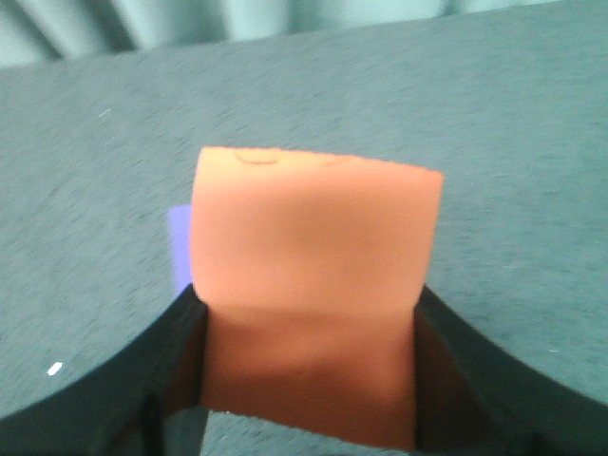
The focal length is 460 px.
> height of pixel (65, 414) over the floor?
It's 237 mm up.
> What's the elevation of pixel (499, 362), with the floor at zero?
Its height is 223 mm.
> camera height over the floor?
The camera is at 308 mm.
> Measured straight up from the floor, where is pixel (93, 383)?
It's 230 mm up.
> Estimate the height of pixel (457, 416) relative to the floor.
It's 222 mm up.
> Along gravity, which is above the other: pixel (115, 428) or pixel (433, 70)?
It's pixel (115, 428).
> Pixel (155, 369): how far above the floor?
It's 226 mm up.
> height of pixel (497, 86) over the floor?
It's 0 mm up.
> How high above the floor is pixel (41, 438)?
It's 241 mm up.
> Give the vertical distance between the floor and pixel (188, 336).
Its height is 215 mm.
